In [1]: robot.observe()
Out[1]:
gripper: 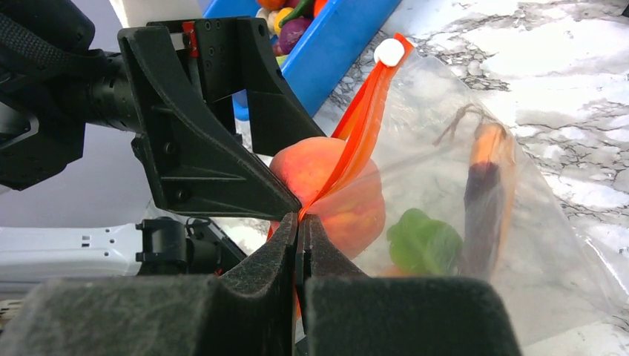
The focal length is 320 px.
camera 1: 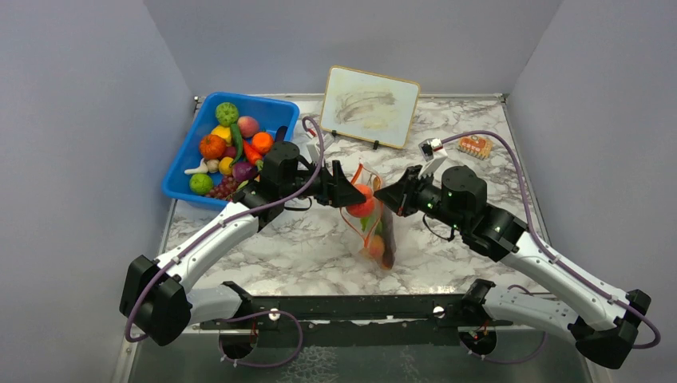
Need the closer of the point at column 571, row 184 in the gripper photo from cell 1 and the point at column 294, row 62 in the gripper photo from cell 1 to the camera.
the point at column 571, row 184 in the gripper photo from cell 1

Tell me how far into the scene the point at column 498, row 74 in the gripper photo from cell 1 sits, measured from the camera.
39.2 cm

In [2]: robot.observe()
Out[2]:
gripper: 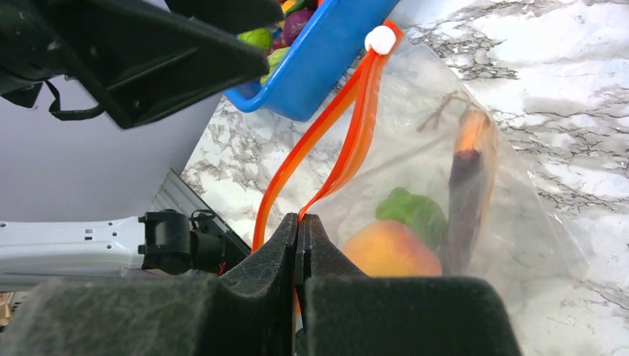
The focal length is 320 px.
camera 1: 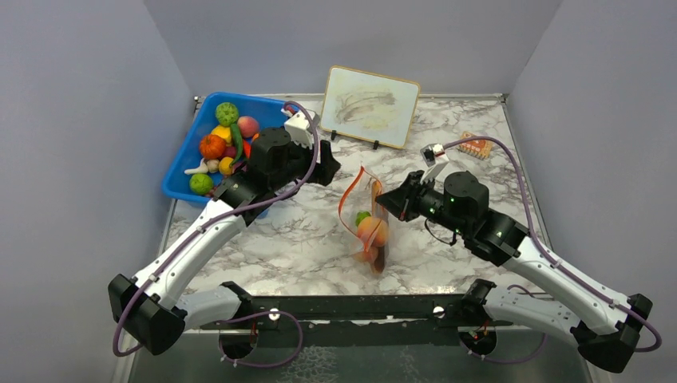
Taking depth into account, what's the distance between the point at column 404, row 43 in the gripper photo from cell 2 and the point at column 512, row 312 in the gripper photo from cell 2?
37.4 cm

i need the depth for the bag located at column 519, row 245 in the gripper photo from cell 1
32.9 cm

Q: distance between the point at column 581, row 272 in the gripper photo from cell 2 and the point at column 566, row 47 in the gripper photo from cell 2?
24.0 cm

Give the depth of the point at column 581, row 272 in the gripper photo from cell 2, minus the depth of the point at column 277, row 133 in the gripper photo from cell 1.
4.9 cm

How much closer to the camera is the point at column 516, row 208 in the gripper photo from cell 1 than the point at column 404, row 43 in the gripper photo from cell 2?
13.3 cm

